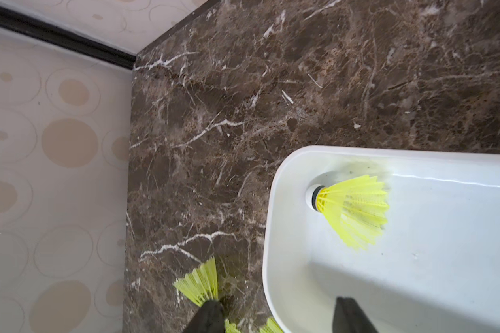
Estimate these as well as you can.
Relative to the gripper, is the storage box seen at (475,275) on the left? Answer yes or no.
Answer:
No
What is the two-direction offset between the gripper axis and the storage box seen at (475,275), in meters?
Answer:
It's 0.154 m to the right and 0.081 m down in the gripper's frame.
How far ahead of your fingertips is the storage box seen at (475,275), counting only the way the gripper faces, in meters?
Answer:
0.089 m or so.
